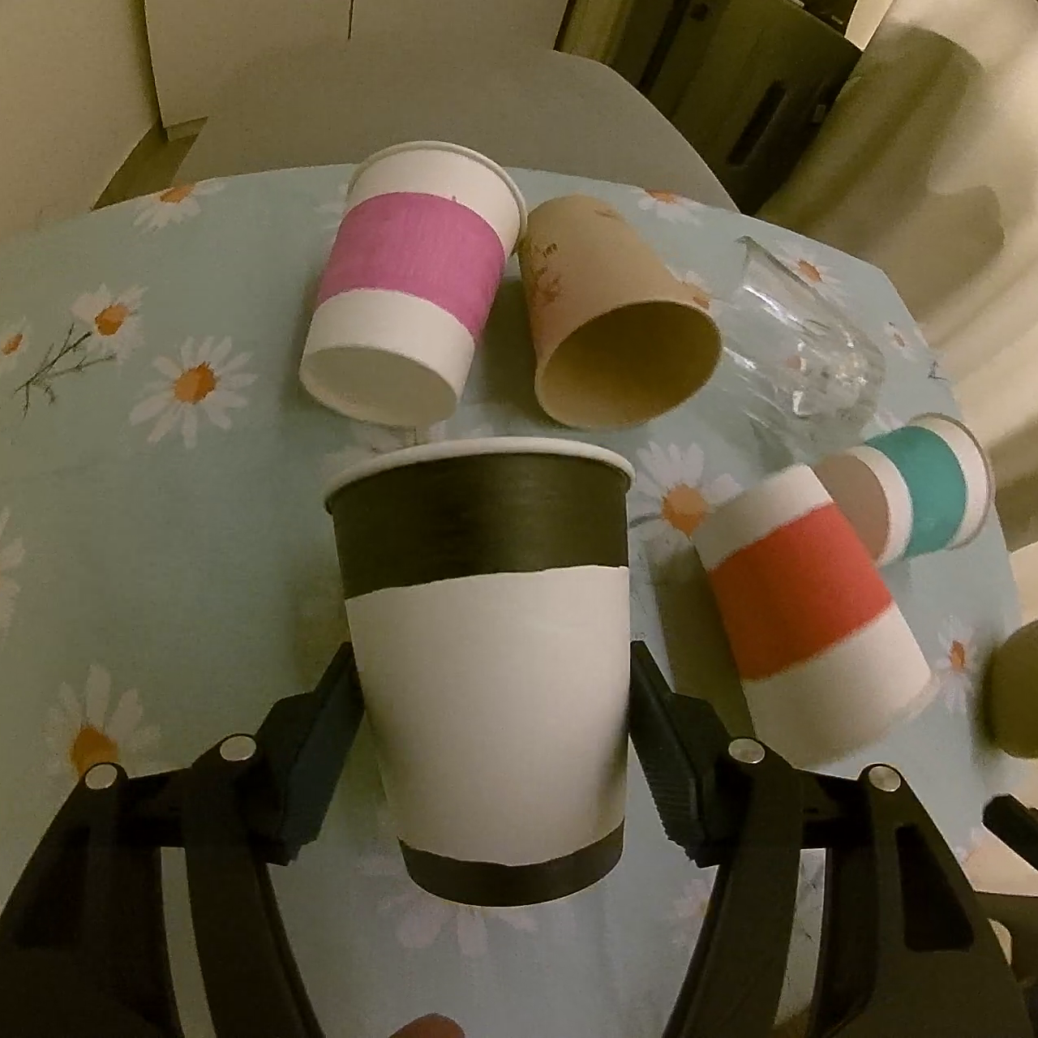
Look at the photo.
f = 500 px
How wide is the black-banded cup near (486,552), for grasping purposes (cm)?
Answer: about 5.5cm
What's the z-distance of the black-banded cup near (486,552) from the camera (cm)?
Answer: about 8.5cm
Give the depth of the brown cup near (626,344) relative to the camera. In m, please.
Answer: about 0.185m
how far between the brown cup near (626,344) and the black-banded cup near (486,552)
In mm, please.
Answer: about 136mm
